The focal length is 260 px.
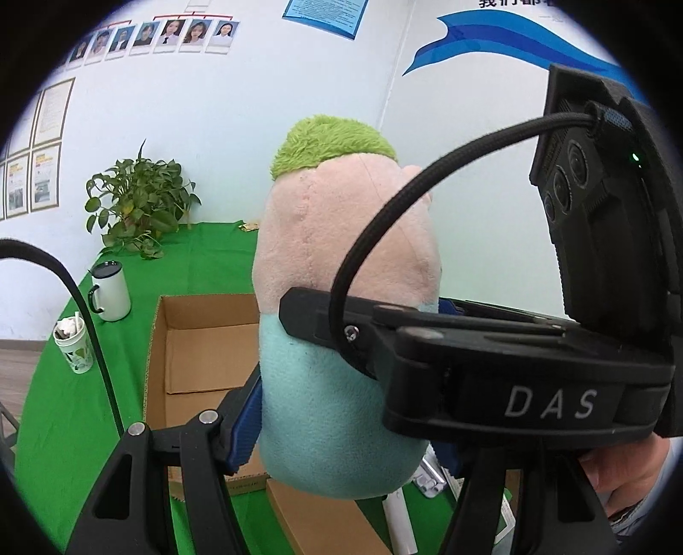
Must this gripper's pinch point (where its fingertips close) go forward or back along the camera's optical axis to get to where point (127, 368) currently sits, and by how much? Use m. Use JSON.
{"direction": "forward", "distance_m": 0.193}

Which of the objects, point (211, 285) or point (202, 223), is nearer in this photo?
point (211, 285)

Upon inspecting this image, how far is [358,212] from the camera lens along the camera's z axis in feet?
0.297

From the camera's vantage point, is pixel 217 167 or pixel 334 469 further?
pixel 217 167

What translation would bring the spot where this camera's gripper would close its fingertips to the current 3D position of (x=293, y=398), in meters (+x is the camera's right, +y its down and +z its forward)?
(-0.018, 0.003, -0.038)

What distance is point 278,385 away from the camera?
3.72 inches

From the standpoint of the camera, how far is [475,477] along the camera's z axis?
0.170 ft

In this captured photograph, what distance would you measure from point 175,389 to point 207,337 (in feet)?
0.456

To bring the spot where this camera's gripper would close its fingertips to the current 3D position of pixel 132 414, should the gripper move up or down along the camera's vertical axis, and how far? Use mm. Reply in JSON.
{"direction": "down", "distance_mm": 133}

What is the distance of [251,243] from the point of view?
93.3 centimetres

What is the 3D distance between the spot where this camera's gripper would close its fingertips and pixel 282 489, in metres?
0.193

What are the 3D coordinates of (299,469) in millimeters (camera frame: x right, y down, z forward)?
(-18, 72, 93)

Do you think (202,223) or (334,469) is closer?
(334,469)

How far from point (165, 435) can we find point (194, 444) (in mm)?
17

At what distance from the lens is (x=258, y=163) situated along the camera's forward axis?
101.8 centimetres

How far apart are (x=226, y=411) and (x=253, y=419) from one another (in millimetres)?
12

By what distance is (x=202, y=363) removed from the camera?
397mm

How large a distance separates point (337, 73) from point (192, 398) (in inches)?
51.55

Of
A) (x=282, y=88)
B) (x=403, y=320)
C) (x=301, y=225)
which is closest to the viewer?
(x=403, y=320)

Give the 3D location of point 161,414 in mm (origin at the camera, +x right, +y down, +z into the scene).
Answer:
(-237, 154, 262)

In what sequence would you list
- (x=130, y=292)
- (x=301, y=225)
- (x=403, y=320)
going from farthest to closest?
1. (x=130, y=292)
2. (x=301, y=225)
3. (x=403, y=320)

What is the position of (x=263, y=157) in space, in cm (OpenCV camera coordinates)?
(-34.6, -62.0, 101.1)

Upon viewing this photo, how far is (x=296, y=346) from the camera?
0.093m

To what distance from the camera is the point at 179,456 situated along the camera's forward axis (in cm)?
6.1

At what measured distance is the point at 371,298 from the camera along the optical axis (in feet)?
0.303

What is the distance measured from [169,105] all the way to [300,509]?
1.313m

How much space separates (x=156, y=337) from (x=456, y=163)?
415 millimetres
